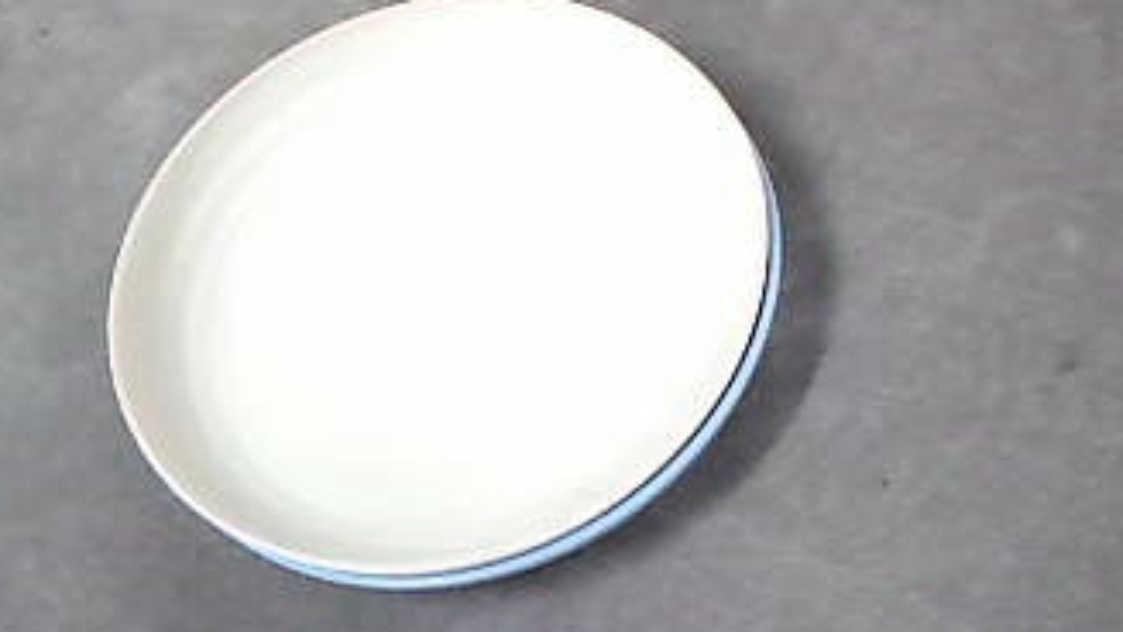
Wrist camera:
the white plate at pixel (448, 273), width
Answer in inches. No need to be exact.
8 inches
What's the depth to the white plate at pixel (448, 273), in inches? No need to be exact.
19 inches
